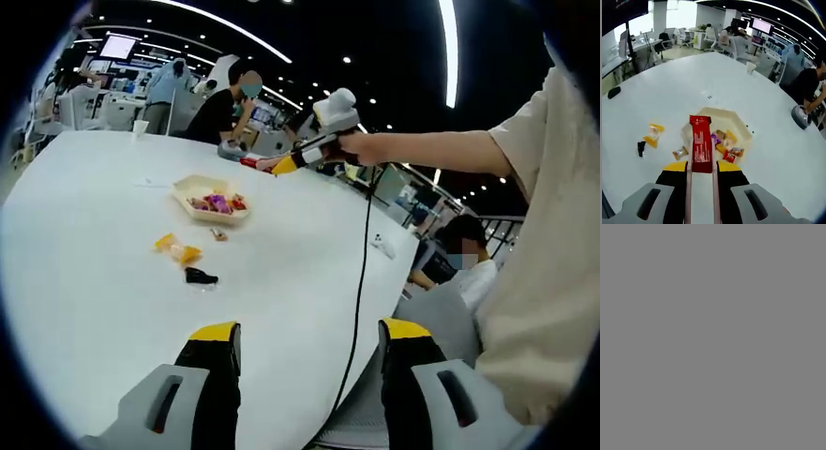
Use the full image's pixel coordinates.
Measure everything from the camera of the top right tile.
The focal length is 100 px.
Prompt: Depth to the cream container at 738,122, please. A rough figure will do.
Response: Approximately 34 centimetres

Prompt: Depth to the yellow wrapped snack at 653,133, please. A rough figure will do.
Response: Approximately 26 centimetres

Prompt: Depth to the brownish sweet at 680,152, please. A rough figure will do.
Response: Approximately 25 centimetres

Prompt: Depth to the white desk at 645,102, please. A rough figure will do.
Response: Approximately 35 centimetres

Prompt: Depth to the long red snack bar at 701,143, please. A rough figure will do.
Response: Approximately 12 centimetres

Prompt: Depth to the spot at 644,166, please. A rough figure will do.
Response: Approximately 20 centimetres

